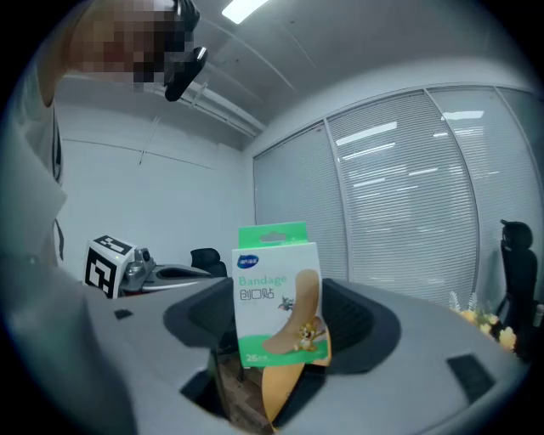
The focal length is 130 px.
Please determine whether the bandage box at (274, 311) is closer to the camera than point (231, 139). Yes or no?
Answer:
yes
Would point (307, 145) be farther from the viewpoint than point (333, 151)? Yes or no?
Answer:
yes
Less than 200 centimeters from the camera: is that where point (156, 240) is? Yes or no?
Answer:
yes
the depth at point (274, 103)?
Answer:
146.8 centimeters
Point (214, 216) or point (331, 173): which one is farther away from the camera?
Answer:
point (214, 216)
